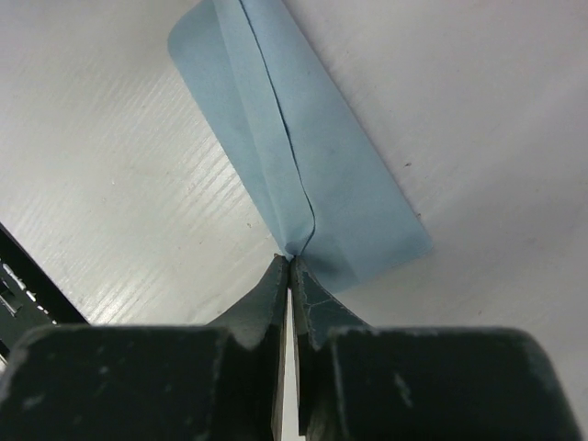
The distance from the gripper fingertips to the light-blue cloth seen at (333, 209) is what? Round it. ~3 cm.
